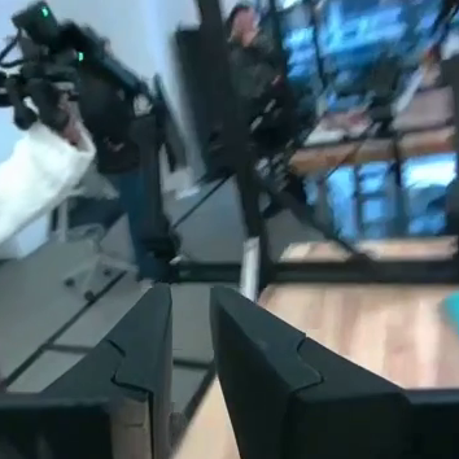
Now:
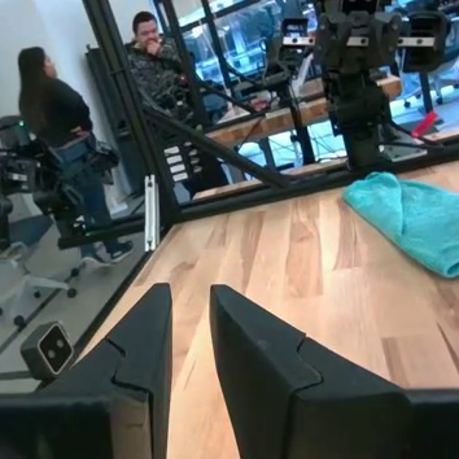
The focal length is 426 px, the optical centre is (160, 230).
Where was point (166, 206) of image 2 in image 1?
[264, 269]
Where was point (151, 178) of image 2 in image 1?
[254, 240]
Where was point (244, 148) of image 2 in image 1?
[334, 175]
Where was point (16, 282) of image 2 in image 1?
[89, 257]
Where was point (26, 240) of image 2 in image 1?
[102, 222]
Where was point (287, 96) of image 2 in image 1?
[390, 126]
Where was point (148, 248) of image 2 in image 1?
hidden
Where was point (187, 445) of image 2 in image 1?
out of view
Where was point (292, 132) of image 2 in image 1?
[388, 165]
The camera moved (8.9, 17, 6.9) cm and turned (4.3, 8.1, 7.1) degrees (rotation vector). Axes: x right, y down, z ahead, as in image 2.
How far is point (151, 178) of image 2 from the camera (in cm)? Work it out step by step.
Same point in image 1: (254, 240)
Lens distortion: small
With the camera's turn undone = (254, 240) rotated by (-4.3, -8.1, -7.1) degrees = (195, 264)
Disparity in y = 264 − 178 = 86 px
Pixels from centre = 264 − 230 = 34 px
Depth = (focal length × move down − pixels from centre × move ahead) ÷ disparity = (426 × 17 − 34 × 6.9) ÷ 86 = (7242 − 234.6) ÷ 86 = 7007.4 ÷ 86 = 81.5 cm
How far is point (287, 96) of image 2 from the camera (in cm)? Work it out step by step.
Same point in image 1: (390, 126)
Lens distortion: small
With the camera's turn undone = (390, 126) rotated by (-4.3, -8.1, -7.1) degrees = (303, 143)
Disparity in y = 143 − 96 = 47 px
Pixels from centre = 143 − 230 = -87 px
Depth = (focal length × move down − pixels from centre × move ahead) ÷ disparity = (426 × 17 − (-87) × 6.9) ÷ 47 = (7242 − (-600.3)) ÷ 47 = 7842.3 ÷ 47 = 166.9 cm
